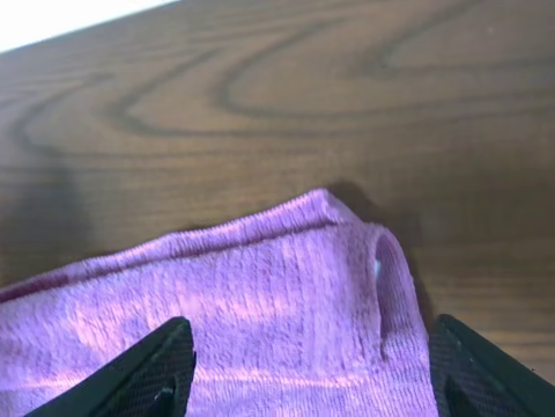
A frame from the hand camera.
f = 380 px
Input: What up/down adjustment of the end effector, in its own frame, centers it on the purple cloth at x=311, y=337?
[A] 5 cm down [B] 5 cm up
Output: [A]
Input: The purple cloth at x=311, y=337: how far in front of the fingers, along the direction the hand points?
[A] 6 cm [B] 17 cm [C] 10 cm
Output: [A]
